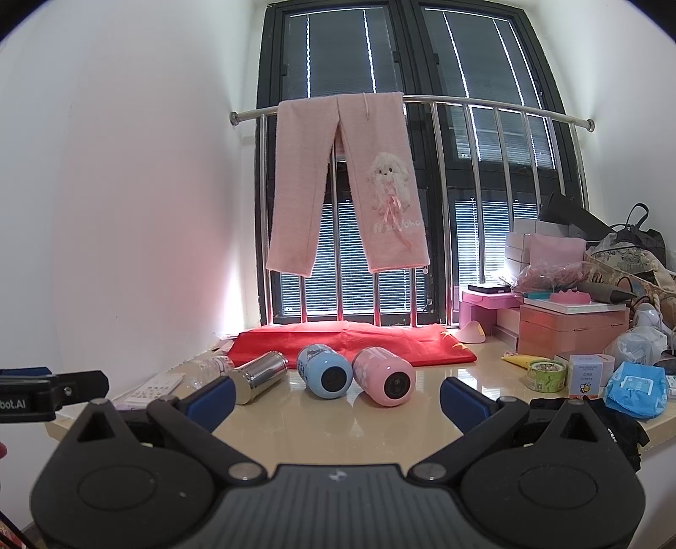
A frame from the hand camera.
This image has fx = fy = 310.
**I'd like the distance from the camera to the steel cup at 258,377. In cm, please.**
~52.8 cm

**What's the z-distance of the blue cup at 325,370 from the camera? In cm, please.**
~52.5 cm

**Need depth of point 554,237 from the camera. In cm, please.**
~79.2 cm

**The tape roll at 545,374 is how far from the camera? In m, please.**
~0.468 m

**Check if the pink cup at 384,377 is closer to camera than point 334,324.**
yes

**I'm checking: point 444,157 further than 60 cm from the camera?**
yes

